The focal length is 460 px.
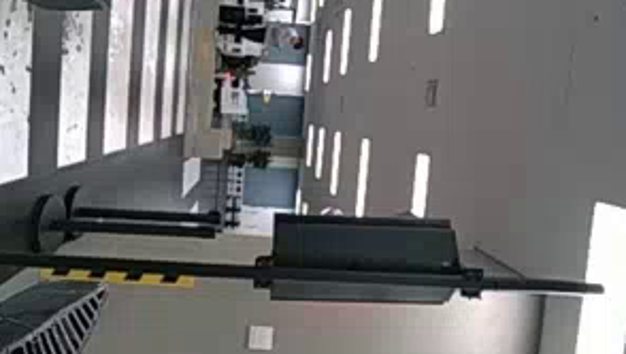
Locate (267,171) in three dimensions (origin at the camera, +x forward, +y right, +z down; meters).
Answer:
(11.577, -1.173, -0.146)

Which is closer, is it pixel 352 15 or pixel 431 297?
pixel 431 297

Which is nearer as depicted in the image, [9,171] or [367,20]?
[9,171]

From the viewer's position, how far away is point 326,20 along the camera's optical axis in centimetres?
1021.6

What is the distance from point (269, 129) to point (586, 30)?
9.434 m

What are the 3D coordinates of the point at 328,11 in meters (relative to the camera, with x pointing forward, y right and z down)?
(10.003, 0.340, -3.658)

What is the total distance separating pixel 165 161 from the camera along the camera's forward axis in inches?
201.91

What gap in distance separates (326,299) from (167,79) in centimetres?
385.7

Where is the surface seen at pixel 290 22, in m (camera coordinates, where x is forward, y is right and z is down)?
(10.527, -0.534, -3.614)

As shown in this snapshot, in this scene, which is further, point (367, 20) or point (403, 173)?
point (367, 20)

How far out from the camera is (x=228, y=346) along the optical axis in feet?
7.863

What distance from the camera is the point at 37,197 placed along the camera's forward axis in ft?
7.058

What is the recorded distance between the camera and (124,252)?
2.407 m

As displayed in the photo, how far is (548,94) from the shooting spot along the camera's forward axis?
2.620 meters

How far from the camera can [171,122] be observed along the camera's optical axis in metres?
5.367

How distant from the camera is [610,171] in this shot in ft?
7.155

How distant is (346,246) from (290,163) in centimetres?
989.0

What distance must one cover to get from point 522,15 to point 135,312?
9.286ft

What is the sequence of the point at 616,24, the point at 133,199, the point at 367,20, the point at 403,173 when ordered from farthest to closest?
1. the point at 367,20
2. the point at 403,173
3. the point at 133,199
4. the point at 616,24

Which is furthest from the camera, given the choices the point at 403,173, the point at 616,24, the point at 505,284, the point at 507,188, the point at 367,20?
the point at 367,20

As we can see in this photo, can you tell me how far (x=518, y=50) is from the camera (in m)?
2.924

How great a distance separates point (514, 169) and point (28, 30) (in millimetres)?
2771

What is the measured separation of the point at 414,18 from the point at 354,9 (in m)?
3.157
